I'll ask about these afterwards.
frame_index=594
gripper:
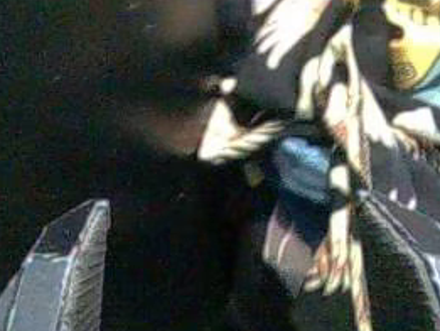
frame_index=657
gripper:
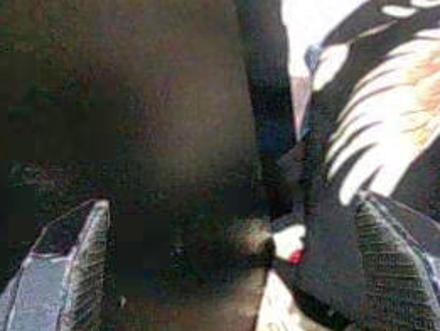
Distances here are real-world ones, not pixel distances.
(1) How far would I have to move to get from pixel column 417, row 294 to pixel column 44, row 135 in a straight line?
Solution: I get 0.076 m.
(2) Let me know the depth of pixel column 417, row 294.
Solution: Roughly 0.088 m.
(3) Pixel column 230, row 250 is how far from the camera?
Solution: It's 0.250 m away.
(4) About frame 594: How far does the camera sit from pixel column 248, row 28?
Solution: 0.549 m.
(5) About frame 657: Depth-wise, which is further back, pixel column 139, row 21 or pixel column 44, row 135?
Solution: It's pixel column 139, row 21.
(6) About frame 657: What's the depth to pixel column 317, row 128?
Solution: That's 0.326 m.
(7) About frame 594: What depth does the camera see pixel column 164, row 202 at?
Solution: It's roughly 0.425 m from the lens.
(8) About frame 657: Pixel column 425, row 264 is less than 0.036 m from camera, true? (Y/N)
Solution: N
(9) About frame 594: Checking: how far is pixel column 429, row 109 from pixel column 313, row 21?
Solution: It comes to 0.095 m.
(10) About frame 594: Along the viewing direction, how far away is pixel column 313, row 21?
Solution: 0.465 m, roughly.
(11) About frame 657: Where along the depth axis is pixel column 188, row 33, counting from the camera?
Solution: About 0.200 m from the camera.
